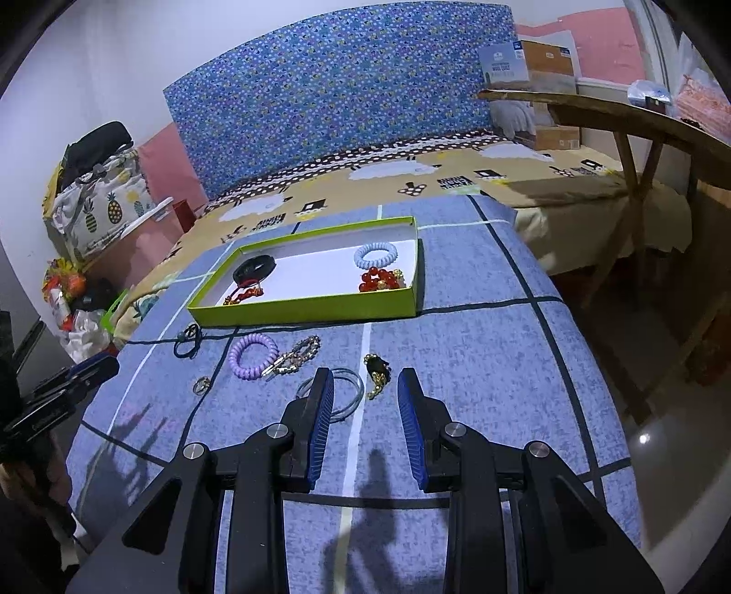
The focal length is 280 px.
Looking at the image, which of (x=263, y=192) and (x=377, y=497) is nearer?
(x=377, y=497)

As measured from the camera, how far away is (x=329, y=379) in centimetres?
11.2

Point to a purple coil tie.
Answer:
(254, 355)

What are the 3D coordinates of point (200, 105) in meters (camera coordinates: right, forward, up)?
(-0.897, 1.050, 1.109)

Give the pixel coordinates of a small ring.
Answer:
[201,385]

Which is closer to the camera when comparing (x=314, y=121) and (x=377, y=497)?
(x=377, y=497)

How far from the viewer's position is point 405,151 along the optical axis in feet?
3.799

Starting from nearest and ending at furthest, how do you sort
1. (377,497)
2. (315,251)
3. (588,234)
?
1. (377,497)
2. (315,251)
3. (588,234)

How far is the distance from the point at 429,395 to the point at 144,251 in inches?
48.34

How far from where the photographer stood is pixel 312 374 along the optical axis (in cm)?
22.8

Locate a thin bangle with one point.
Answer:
(350,389)

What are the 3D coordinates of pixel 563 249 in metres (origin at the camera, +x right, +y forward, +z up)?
(0.480, 0.541, 0.137)

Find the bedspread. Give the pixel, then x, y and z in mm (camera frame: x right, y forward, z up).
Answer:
(494, 347), at (103, 204, -32)

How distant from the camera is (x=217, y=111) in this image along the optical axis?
1.093 m

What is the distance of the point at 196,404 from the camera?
0.227 meters

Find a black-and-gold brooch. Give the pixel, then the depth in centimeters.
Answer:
(378, 369), 20.7 centimeters

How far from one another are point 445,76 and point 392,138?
1.517ft

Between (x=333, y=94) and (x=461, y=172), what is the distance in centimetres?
84.7

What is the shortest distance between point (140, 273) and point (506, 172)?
1.452 metres

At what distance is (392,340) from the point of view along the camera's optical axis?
237 mm

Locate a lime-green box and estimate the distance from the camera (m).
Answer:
(311, 313), 0.268 m

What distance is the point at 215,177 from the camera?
52.86 inches

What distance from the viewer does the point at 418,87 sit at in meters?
1.078
